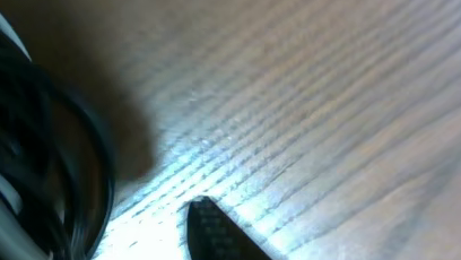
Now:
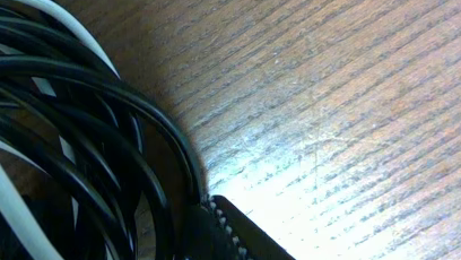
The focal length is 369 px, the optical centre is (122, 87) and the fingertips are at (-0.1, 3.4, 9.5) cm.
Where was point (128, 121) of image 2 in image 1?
[35, 94]
